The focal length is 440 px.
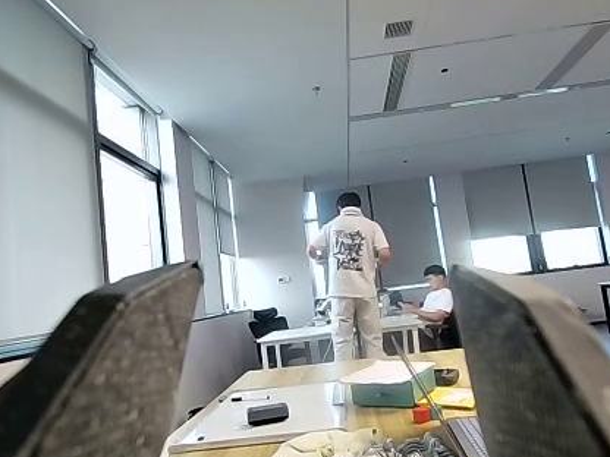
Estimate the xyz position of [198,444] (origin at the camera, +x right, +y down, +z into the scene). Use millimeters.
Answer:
(-206, 421, 866)

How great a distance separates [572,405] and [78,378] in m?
0.063

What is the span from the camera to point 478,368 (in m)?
0.080

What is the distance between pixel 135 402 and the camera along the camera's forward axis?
0.071m

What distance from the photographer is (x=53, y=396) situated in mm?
57

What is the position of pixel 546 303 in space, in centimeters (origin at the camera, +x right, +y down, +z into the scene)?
(3.7, 1.1, 6.7)

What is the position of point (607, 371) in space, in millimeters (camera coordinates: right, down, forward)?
(39, 18, 56)

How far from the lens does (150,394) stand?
2.93 inches

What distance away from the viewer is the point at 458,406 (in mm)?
933

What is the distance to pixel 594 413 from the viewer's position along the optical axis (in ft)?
0.166

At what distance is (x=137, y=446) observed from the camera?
2.80 inches

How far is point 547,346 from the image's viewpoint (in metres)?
0.060

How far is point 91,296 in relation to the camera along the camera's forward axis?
69mm
